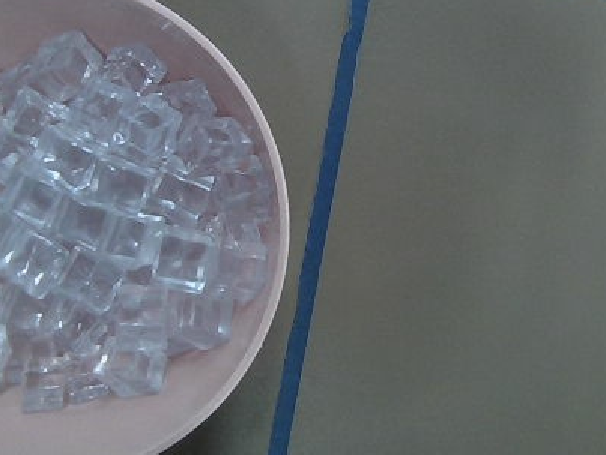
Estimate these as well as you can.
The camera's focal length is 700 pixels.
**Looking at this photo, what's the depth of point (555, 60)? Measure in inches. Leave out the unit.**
14.0

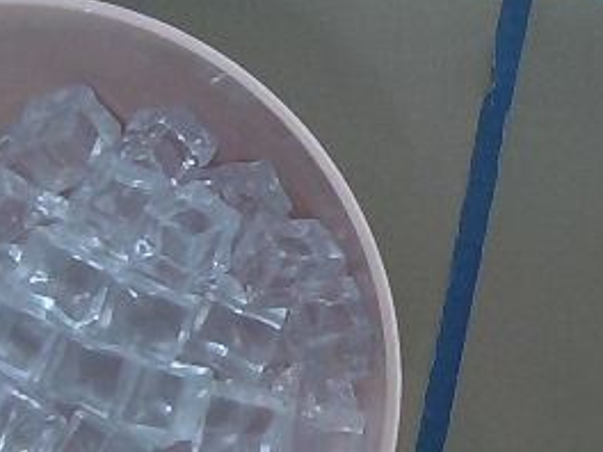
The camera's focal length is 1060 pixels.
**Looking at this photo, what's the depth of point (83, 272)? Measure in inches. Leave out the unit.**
12.8

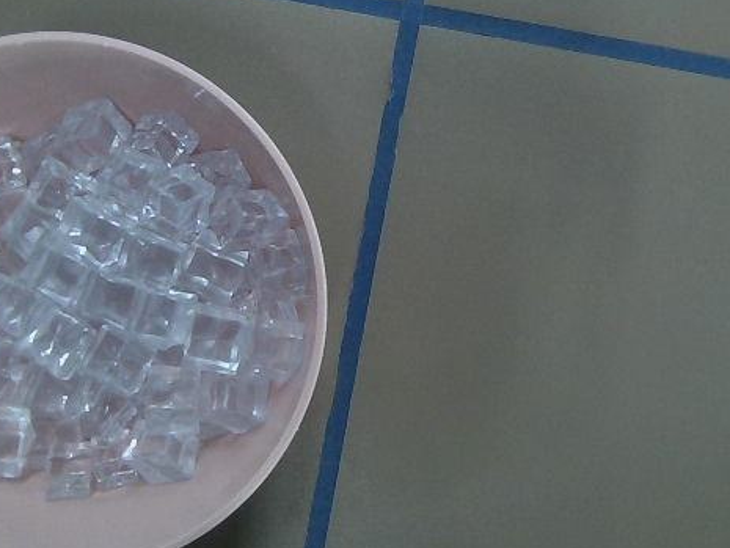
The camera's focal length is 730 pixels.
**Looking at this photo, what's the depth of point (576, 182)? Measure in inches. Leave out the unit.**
14.2

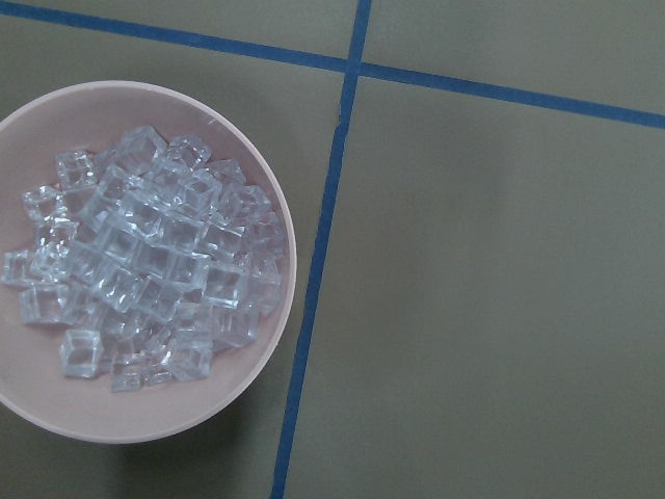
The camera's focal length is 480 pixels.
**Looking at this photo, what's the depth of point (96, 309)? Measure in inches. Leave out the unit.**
12.4

